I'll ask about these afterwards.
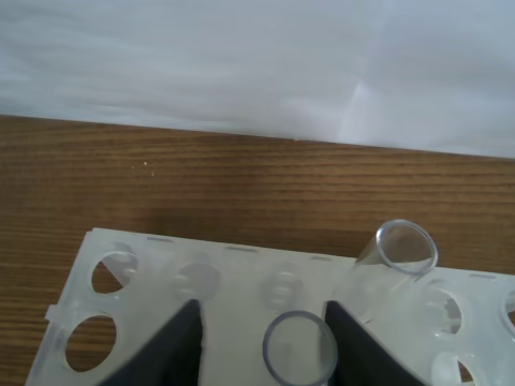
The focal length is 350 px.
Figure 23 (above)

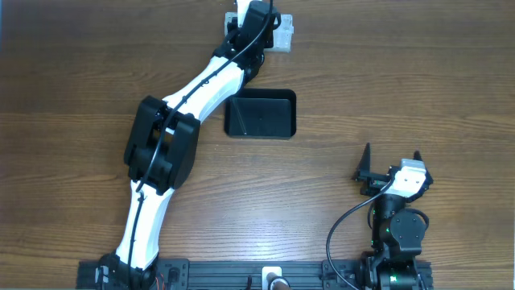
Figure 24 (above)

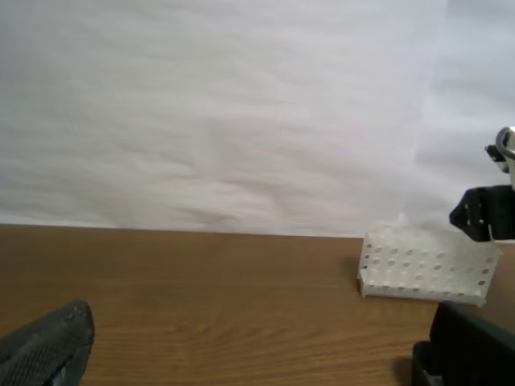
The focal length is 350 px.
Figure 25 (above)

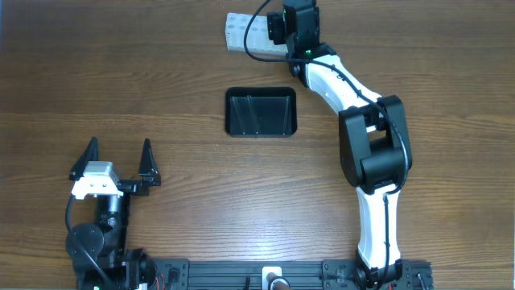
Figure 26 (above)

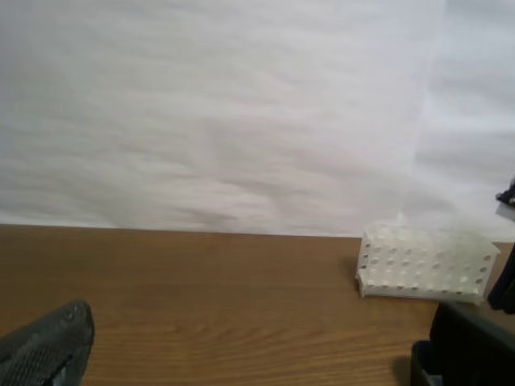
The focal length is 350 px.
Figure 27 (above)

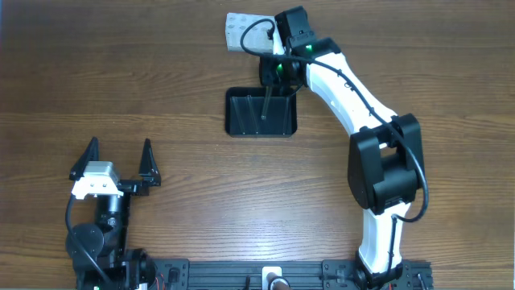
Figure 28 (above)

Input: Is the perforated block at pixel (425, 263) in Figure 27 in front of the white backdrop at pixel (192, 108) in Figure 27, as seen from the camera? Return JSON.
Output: {"estimate": true}
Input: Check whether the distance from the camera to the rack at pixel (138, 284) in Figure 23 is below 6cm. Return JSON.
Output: {"estimate": false}
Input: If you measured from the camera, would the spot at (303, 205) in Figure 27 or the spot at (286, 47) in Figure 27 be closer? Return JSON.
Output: {"estimate": "spot at (286, 47) in Figure 27"}
